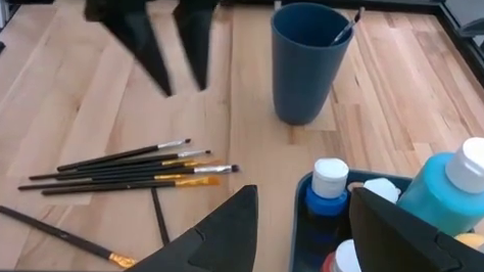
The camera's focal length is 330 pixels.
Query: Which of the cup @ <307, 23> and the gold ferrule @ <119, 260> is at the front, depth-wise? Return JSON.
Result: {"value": "gold ferrule"}
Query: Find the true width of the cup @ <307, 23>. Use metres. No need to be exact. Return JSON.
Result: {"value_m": 0.07}
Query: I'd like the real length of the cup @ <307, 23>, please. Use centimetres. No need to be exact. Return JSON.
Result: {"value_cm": 13}
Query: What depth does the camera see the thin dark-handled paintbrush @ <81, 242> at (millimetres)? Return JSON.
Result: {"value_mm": 302}
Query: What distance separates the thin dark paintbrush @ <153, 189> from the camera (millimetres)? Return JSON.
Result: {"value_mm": 346}
